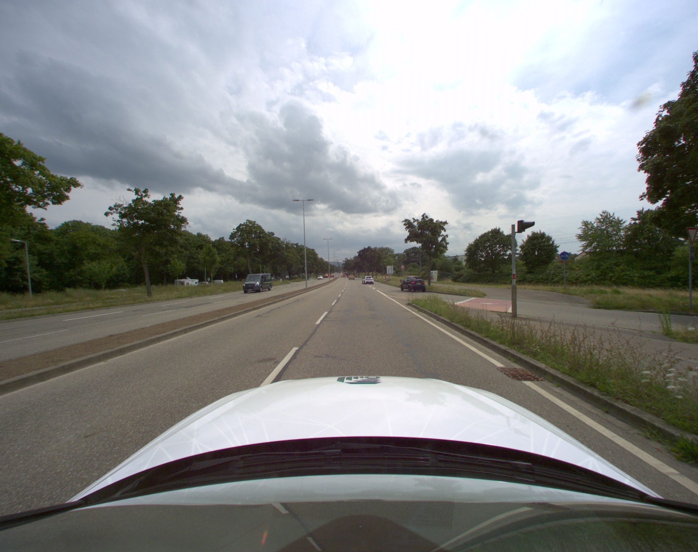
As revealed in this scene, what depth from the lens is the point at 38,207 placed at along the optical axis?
15.2 m

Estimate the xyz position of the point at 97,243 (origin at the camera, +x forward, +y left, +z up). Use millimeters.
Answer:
(38498, 35720, 4627)

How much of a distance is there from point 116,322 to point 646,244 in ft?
186

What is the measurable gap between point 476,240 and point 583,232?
58.5 feet

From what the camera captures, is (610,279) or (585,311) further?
(610,279)

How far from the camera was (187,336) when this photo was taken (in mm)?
7141

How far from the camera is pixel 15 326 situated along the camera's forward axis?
11.3 metres

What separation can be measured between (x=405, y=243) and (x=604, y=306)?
20.1 metres

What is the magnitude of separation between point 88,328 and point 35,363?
20.3 ft

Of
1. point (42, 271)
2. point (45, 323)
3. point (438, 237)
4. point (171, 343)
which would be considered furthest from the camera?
point (42, 271)

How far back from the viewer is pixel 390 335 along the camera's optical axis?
6707 millimetres

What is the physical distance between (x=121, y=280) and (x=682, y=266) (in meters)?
83.9

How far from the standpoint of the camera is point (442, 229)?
28.5 metres

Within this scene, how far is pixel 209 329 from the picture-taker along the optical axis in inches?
318

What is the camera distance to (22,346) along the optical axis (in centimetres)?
684

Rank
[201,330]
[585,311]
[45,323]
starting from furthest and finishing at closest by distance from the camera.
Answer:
[45,323] → [585,311] → [201,330]

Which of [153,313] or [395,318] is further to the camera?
[153,313]

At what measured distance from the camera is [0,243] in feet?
87.6

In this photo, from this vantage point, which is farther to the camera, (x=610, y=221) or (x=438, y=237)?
(x=610, y=221)

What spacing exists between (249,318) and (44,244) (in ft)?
154

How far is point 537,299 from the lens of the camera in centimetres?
1641

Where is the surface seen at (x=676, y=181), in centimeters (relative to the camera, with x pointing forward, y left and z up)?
(1082, -1386, 392)

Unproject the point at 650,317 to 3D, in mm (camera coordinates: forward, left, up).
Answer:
(9459, -11114, -1518)
